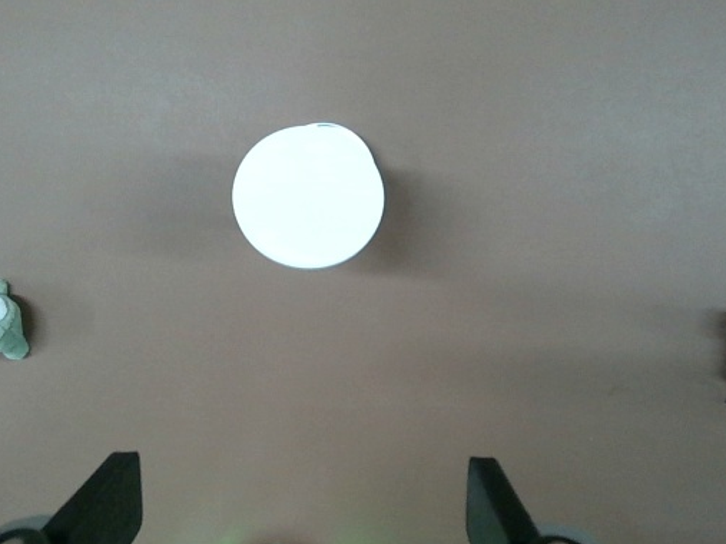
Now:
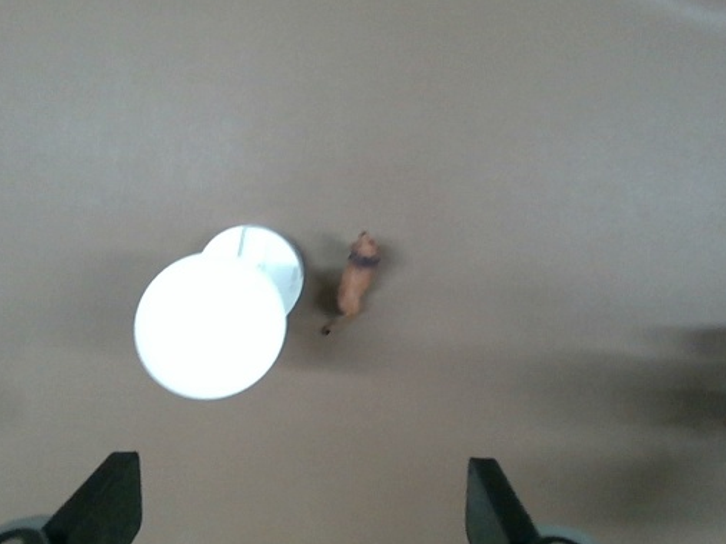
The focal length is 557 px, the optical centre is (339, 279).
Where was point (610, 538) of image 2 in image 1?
[676, 444]
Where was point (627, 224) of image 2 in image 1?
[708, 121]
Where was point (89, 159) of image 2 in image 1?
[156, 59]
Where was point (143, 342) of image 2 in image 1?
[243, 213]
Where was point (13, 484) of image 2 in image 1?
[85, 390]
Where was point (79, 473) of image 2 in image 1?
[149, 379]
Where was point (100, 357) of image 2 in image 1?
[169, 262]
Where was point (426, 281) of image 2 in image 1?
[498, 182]
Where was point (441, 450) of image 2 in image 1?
[510, 355]
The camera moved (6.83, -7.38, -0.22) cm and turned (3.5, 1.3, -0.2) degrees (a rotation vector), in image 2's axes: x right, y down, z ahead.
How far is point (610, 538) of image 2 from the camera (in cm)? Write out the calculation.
Match in image 1: (676, 444)
Lens distortion: small
Corrected for the turn = (676, 444) rotated by (-3.5, -1.3, 0.2) degrees = (665, 480)
Parallax in y = 480 - 538 = -58 px
Pixels from centre = 480 - 279 = 201 px
Depth = (focal length * move down - pixels from centre * move ahead) / parallax = (557 * (-7.38) - 201 * (-0.22)) / (-58) = (-4110.66 - (-44.22)) / (-58) = -4066.44 / (-58) = 70.1 cm
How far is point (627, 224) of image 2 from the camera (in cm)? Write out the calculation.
Match in image 1: (708, 121)
Lens distortion: small
Corrected for the turn = (708, 121) rotated by (-3.5, -1.3, 0.2) degrees = (685, 160)
Parallax in y = 160 - 224 = -64 px
Pixels from centre = 160 - 279 = -119 px
Depth = (focal length * move down - pixels from centre * move ahead) / parallax = (557 * (-7.38) - (-119) * (-0.22)) / (-64) = (-4110.66 - 26.18) / (-64) = -4136.84 / (-64) = 64.6 cm
